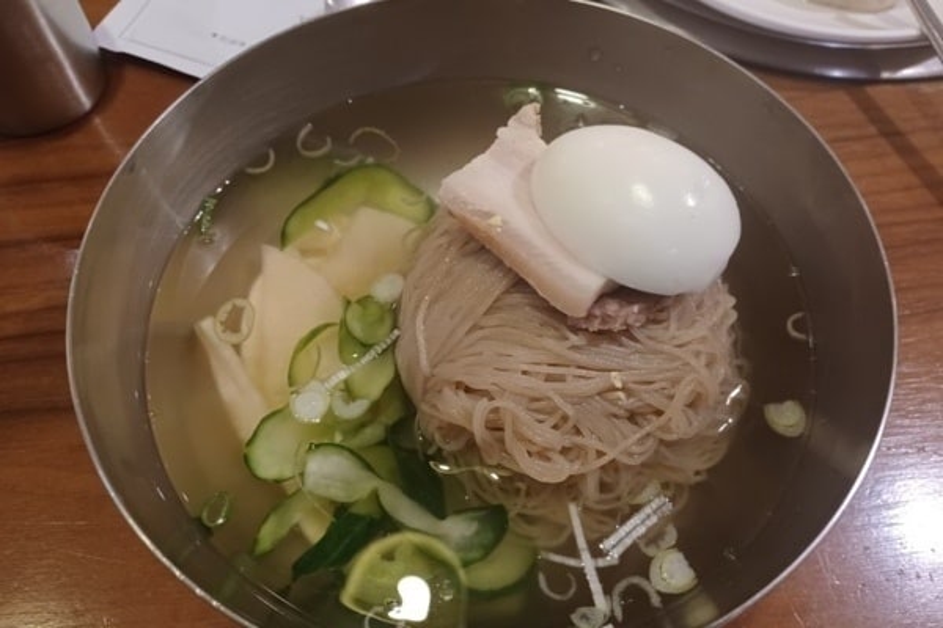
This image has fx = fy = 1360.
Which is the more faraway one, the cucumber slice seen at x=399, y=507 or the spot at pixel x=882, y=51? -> The spot at pixel x=882, y=51
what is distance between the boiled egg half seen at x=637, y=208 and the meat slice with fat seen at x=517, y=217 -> About 3.4 cm
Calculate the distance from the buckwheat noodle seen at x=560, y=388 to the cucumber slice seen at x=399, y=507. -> About 5.4 cm
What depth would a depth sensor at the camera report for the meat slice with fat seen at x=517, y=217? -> About 35.9 cm
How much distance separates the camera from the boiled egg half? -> About 34.2 cm
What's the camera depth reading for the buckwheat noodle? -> About 36.7 cm
